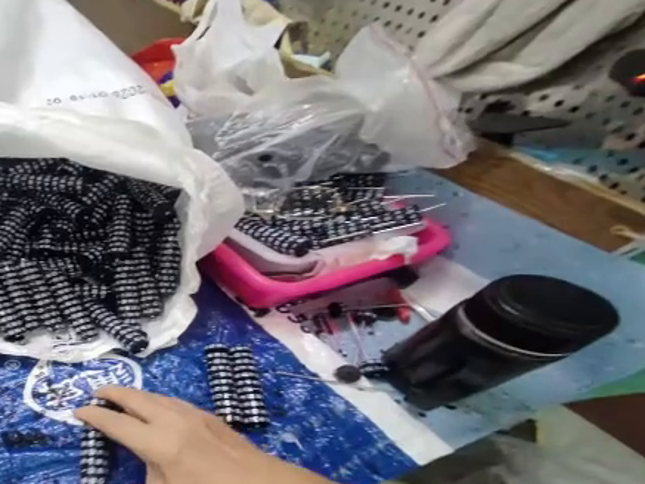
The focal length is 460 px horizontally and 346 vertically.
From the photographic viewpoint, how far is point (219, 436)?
299 millimetres

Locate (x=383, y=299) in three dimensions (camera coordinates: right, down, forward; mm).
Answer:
(63, 84, 600)

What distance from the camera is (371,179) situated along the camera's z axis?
58.4 cm

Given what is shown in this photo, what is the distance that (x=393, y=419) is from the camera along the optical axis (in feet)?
1.464

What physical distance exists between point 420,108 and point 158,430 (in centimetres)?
37.0

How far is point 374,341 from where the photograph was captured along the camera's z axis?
1.772 ft

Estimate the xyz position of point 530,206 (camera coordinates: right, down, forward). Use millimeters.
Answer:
(155, -30, 556)

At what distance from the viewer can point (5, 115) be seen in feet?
0.941

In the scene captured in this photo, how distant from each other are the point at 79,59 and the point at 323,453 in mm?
517

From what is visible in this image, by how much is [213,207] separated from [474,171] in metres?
0.267

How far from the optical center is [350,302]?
1.918 feet

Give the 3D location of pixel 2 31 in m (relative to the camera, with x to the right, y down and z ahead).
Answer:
(-0.264, -0.259, 0.395)

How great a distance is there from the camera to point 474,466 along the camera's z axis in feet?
2.005

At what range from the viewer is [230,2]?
601 mm

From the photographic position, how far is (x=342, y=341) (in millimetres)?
522
